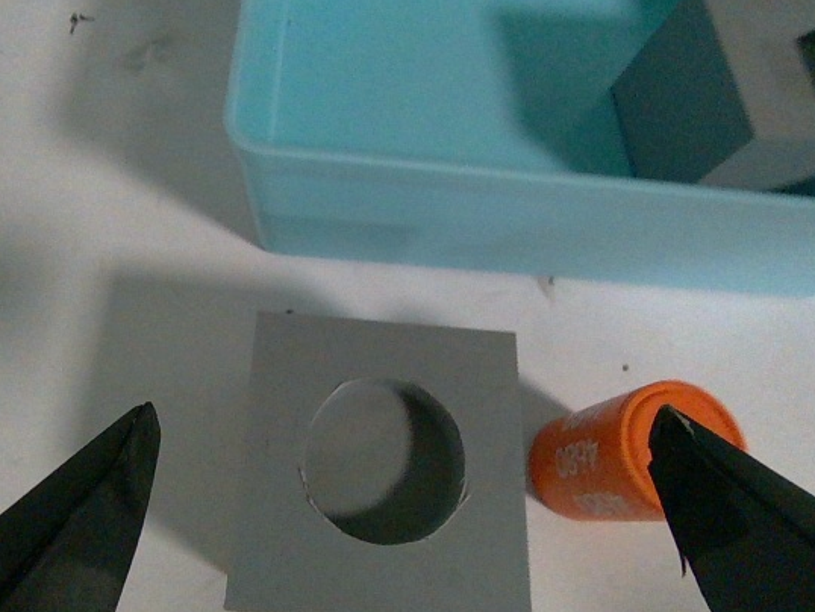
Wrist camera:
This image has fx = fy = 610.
Query: To line the hand up with the orange cylinder near <605, 461>, how far left or right, and how far up or down?
Result: 8.2 cm to the right, 8.4 cm down.
Query: Approach-axis distance from fingertips to the round-recess cube near <293, 517>, please.
Result: 4.1 cm.
Query: how far ahead along the gripper direction is the orange cylinder near <605, 461>
Result: 6.9 cm.
Query: Lateral offset direction of the round-recess cube near <293, 517> relative to the TCP: left or right?
Result: Left.
Query: Tell me the up/down offset of the round-recess cube near <293, 517> relative to the end effector's line of sight in the wrist image.
Result: 7.7 cm down.
